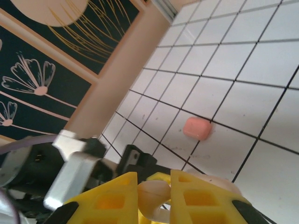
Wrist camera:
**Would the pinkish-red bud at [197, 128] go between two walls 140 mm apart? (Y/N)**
Y

